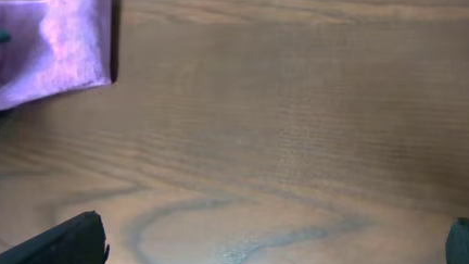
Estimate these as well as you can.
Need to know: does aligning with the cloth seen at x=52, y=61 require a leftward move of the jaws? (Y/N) Y
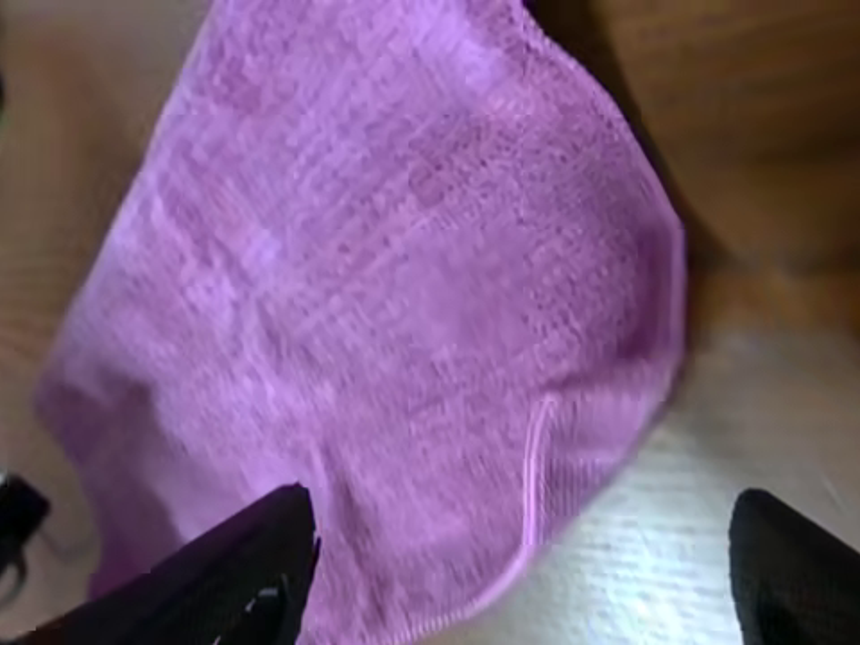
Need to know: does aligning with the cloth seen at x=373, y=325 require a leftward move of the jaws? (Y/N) Y
